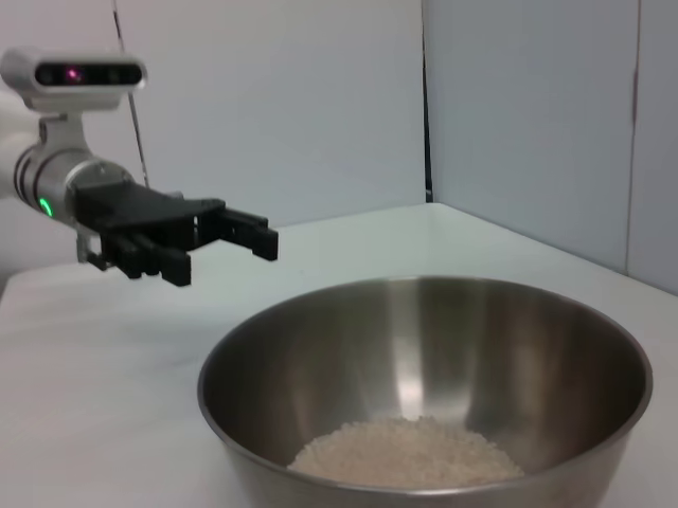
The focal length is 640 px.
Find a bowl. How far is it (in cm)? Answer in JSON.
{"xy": [424, 328], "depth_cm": 43.2}
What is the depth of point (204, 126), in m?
0.849
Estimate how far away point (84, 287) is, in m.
0.739
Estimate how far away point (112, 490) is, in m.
0.387
